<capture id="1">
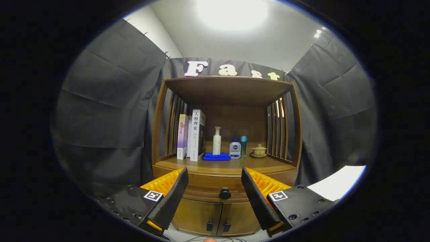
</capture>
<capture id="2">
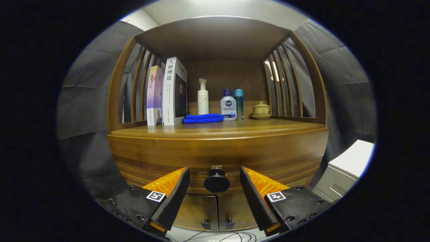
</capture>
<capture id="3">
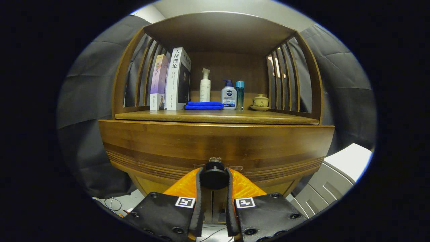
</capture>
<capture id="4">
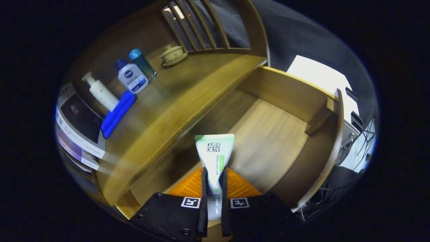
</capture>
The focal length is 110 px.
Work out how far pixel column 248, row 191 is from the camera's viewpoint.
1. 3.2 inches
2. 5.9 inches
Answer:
1. 3.2 inches
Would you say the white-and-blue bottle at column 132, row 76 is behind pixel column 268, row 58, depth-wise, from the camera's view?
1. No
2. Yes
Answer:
2. Yes
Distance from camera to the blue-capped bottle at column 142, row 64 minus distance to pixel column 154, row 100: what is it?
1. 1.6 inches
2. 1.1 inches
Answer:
2. 1.1 inches
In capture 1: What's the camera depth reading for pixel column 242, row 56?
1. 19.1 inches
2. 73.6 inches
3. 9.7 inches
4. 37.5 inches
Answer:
2. 73.6 inches
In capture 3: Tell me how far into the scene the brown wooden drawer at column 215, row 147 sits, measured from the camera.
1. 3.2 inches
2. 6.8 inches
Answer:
2. 6.8 inches
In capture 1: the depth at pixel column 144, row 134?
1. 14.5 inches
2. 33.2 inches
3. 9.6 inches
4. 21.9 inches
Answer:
2. 33.2 inches
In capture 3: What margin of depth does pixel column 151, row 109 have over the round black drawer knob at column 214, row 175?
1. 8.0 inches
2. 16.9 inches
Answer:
1. 8.0 inches
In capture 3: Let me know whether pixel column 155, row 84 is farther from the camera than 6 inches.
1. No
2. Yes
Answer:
2. Yes
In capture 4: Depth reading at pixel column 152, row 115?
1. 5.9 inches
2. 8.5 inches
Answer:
1. 5.9 inches
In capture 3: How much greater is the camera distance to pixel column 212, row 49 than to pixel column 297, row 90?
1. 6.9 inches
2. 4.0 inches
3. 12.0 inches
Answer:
1. 6.9 inches
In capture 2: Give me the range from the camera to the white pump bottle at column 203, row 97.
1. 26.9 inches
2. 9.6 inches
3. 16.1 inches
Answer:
3. 16.1 inches
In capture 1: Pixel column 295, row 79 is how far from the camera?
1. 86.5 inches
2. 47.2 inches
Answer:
2. 47.2 inches
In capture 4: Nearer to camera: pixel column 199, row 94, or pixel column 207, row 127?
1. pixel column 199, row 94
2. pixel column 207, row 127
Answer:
1. pixel column 199, row 94
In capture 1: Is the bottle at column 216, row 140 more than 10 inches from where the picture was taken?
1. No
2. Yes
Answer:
2. Yes
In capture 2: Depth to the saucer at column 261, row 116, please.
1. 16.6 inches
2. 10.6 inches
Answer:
1. 16.6 inches
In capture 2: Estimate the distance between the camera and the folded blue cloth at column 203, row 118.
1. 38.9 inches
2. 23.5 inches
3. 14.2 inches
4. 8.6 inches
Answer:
3. 14.2 inches
